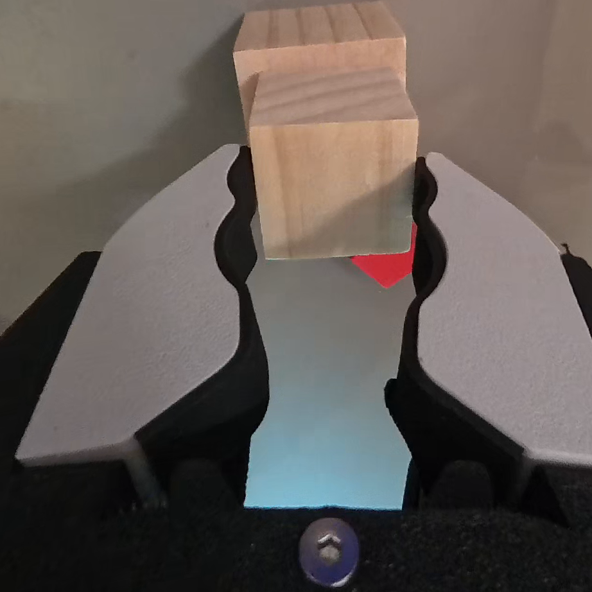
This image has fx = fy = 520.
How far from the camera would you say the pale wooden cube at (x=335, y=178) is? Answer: 12.0 centimetres
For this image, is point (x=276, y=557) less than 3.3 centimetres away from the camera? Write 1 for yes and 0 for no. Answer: 0
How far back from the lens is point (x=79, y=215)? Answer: 23.7 centimetres
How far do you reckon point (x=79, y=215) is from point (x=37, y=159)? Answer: 3.0 centimetres
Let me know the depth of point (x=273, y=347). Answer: 29.7 centimetres
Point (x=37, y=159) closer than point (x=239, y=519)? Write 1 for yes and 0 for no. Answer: 0
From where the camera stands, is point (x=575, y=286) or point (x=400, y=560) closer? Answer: Point (x=400, y=560)
